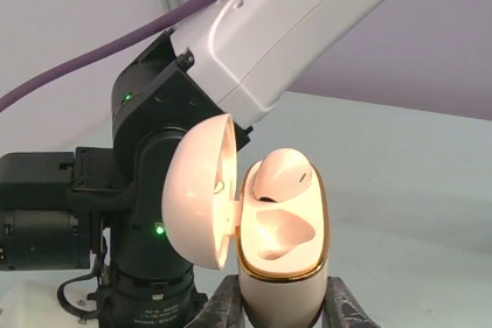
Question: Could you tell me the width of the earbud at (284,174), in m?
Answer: About 0.015 m

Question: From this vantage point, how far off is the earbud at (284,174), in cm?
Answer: About 13.0 cm

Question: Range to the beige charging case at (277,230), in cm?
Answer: About 12.2 cm

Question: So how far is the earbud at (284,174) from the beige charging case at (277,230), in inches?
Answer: About 0.7 in

